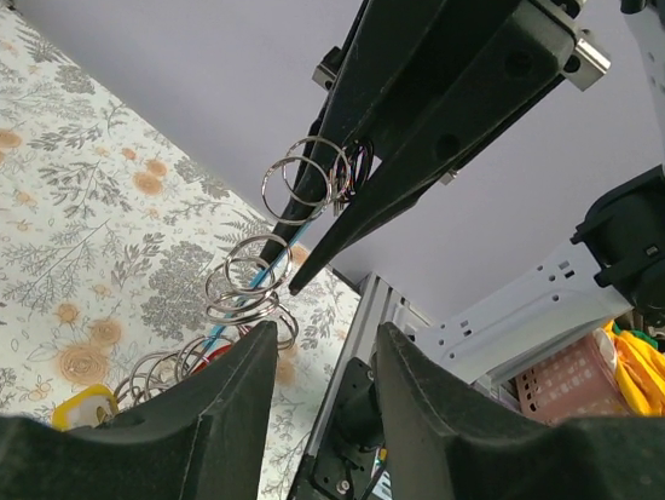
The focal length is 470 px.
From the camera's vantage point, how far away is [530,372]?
2.803 ft

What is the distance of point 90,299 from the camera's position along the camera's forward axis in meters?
0.473

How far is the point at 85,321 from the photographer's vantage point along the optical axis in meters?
0.455

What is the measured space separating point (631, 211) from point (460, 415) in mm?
378

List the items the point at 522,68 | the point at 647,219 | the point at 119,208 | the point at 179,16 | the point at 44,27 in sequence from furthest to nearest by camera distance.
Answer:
1. the point at 44,27
2. the point at 179,16
3. the point at 119,208
4. the point at 647,219
5. the point at 522,68

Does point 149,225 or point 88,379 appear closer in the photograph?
point 88,379

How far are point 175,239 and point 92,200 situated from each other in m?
0.105

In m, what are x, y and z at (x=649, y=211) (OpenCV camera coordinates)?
(0.251, -0.031, 0.369)

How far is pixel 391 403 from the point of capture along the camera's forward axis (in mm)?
108

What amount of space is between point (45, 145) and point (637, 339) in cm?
93.4

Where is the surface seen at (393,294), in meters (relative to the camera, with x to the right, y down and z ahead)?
(0.108, 0.080, 0.829)

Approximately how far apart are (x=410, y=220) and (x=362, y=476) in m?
0.403

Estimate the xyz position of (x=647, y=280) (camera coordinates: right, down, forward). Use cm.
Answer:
(23.6, 2.3, 34.7)

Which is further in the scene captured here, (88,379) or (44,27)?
(44,27)

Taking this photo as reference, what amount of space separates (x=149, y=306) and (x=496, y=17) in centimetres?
46.4

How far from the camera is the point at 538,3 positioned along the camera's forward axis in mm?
136

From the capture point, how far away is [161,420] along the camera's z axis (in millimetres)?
72

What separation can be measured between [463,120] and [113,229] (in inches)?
19.55

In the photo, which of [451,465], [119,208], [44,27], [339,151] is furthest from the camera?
[44,27]

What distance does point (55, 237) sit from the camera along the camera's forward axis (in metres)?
0.494

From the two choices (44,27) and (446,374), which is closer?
(446,374)

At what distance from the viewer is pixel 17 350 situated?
15.72 inches

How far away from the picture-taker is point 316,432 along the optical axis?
535mm
